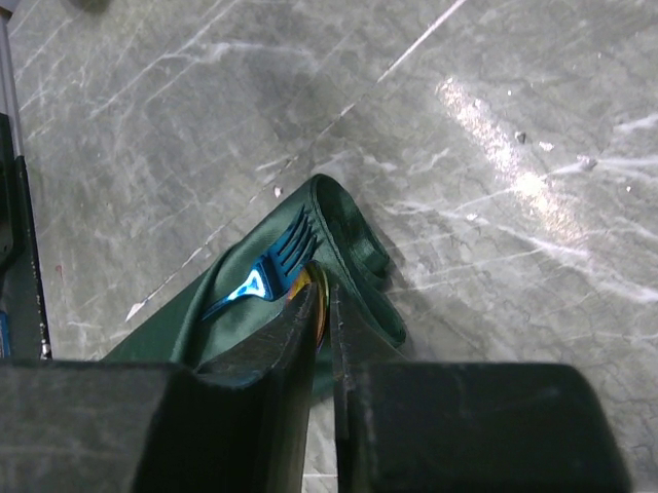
From the fingertips, the distance to the fork @ [269, 269] comes to 4.8 cm.
The lateral shift required before the jaws line up with the cloth @ [355, 257] is 1.3 cm right.
